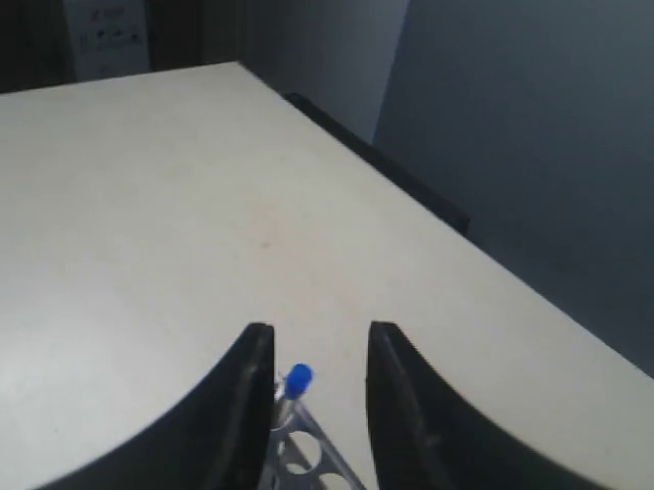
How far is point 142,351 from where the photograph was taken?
0.383 metres

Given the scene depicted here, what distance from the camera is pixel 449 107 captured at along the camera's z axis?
898 millimetres

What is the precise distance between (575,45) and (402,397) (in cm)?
73.7

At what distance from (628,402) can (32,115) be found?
0.686 meters

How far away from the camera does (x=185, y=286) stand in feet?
1.437

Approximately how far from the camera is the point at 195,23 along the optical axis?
1607 mm

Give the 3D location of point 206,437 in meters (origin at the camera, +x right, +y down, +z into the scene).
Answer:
(-0.017, 0.030, 0.071)

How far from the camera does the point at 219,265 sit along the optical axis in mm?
462

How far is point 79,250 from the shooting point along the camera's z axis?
453 millimetres

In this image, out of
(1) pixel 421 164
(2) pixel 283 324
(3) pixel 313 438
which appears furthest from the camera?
(1) pixel 421 164

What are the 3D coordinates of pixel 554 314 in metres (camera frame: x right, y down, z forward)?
(0.213, 0.086, 0.474)

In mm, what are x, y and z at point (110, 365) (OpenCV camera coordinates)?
(-157, 105, 370)

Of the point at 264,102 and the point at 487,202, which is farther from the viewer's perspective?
the point at 487,202

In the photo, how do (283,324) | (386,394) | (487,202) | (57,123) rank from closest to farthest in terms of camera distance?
(386,394) → (283,324) → (57,123) → (487,202)

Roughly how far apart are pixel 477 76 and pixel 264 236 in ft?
1.700

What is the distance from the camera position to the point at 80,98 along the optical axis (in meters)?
0.659

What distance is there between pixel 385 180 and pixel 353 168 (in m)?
0.043

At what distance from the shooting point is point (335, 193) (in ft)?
1.889

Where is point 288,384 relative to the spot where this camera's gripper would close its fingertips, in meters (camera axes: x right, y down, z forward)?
(-0.018, 0.049, 0.133)

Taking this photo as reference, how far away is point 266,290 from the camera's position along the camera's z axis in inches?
17.59

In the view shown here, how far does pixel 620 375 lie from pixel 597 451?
0.086 m

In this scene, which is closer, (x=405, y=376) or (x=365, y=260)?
(x=405, y=376)

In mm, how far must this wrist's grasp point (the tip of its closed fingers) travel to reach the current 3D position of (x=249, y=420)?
39

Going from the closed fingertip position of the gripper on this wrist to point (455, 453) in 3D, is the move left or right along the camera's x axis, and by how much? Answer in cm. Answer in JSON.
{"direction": "right", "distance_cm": 1.8}

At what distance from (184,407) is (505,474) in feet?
0.156

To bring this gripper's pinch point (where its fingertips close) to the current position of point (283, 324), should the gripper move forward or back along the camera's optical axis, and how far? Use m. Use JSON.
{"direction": "forward", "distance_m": 0.301}

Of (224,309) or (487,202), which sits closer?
(224,309)
